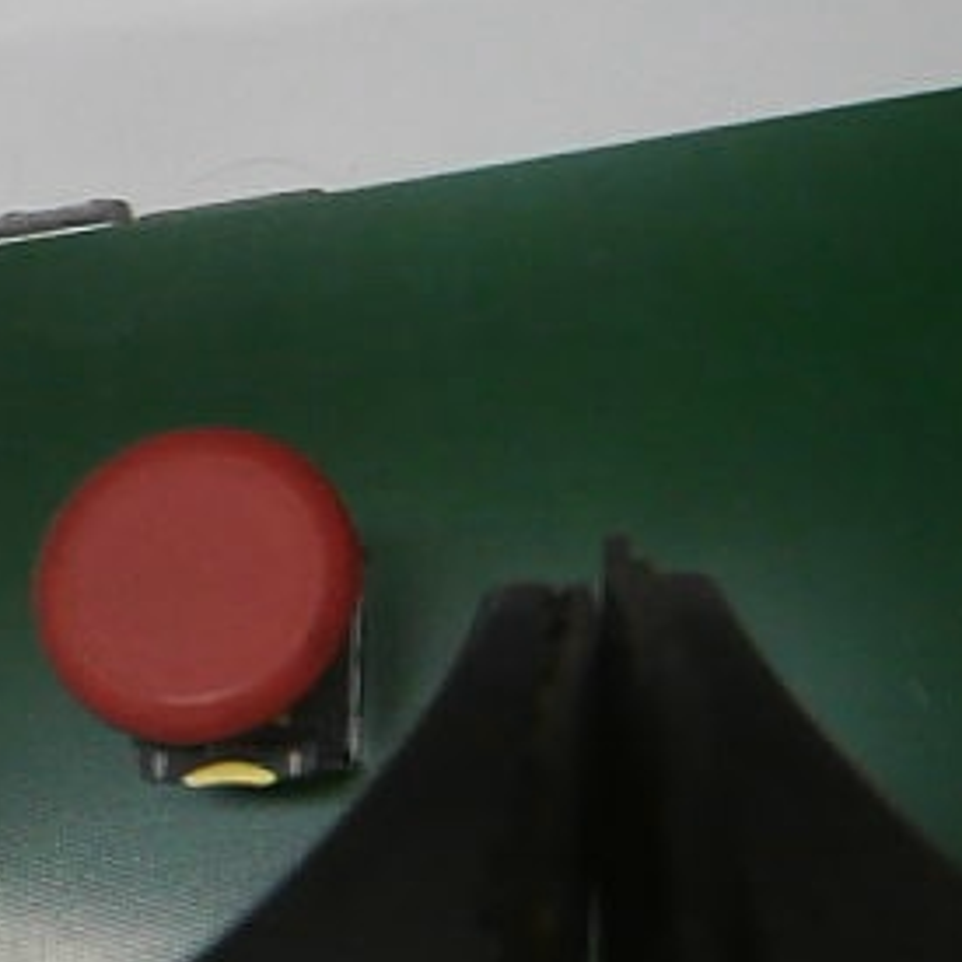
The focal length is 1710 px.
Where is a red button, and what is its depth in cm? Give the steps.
Pixel: (204, 554)
Endpoints: (81, 700), (313, 467)
Span in pixels = sqrt((313 - 81)^2 + (700 - 467)^2) = 329 px
Physical span: about 3.9 cm
Distance = focal length * physical span / span in pixels = 1710 * 3.9 / 329 = 20.3 cm
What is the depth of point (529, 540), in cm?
28.3
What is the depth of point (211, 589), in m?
0.212
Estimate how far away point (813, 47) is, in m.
0.391
